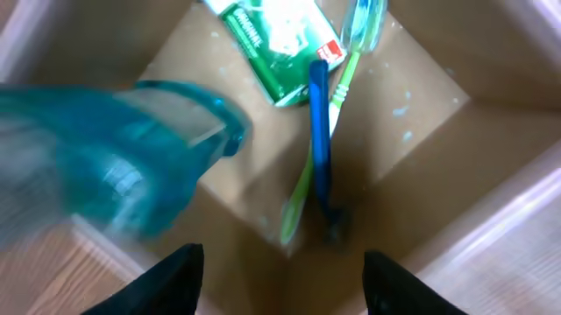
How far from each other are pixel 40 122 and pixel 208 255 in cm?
12.2

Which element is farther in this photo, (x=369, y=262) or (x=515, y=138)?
(x=515, y=138)

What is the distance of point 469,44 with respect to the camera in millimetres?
136

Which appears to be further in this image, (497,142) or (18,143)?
(497,142)

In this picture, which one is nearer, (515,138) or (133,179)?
(133,179)

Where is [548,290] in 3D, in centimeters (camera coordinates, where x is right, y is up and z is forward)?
(21.0, -10.4, 22.2)

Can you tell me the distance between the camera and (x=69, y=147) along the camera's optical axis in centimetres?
7.7

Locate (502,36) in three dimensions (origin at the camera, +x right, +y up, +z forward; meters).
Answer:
(0.088, 0.049, 0.112)

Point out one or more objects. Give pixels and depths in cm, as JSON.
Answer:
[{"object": "green packet", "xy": [280, 48], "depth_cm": 16.6}, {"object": "blurred teal bottle", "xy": [115, 166], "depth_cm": 8.3}, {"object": "green toothbrush", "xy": [301, 189], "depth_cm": 21.6}]

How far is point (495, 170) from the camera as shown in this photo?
127mm

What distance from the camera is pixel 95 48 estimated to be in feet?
0.460

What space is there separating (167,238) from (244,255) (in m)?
0.059

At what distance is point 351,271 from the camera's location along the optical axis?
160mm

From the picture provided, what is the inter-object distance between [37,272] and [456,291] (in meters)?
0.381

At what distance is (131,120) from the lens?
98mm

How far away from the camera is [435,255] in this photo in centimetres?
12.1

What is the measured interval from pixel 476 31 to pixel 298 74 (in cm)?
8.8

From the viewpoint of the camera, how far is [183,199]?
0.102m
